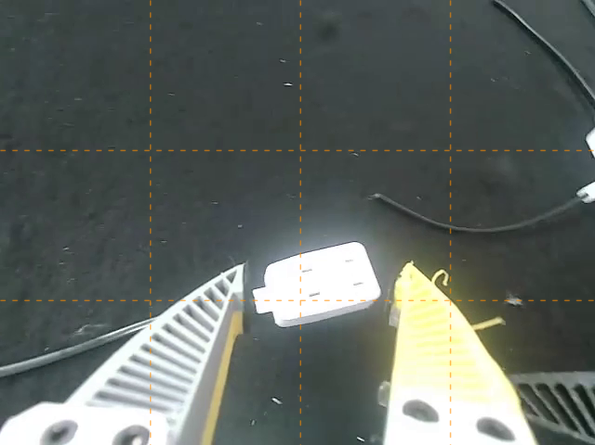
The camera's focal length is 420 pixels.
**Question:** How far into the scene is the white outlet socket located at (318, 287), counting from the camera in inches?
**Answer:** About 7.9 inches.

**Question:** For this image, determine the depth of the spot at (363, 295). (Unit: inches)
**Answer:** About 7.8 inches.

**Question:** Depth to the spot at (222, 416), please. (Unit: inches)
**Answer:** About 7.3 inches.

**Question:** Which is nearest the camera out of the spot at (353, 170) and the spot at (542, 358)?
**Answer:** The spot at (542, 358).

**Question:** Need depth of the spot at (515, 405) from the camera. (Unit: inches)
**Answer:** About 3.0 inches.

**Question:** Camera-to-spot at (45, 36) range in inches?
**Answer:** About 11.2 inches.

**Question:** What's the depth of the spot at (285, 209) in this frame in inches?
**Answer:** About 9.5 inches.

